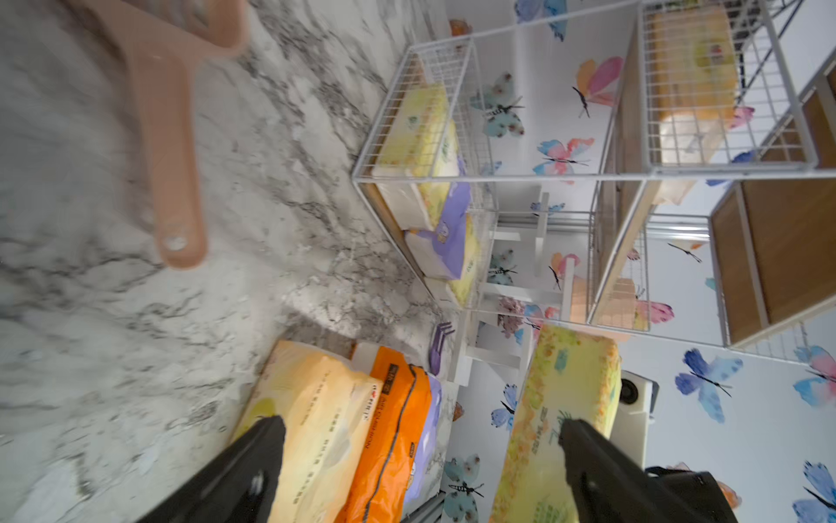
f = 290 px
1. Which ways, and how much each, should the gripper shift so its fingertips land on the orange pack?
Left by 3.3 cm, down by 18.0 cm and forward by 9.2 cm
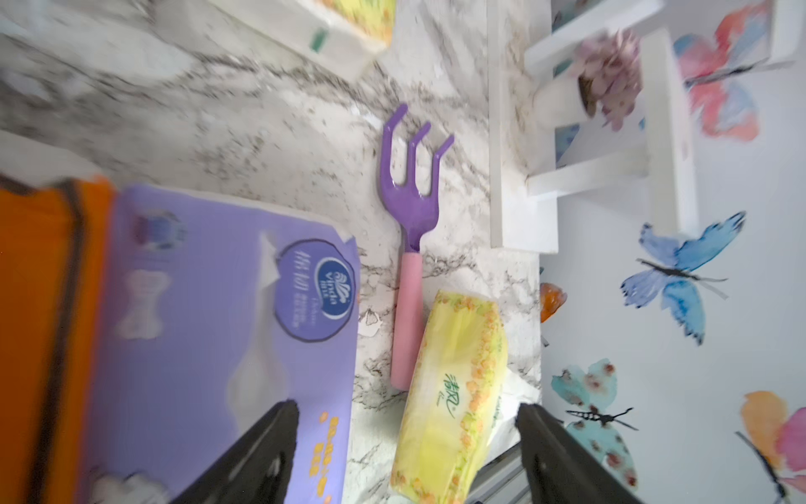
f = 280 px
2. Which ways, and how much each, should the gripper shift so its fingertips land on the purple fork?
Right by 0.6 cm, up by 1.0 cm and forward by 18.1 cm
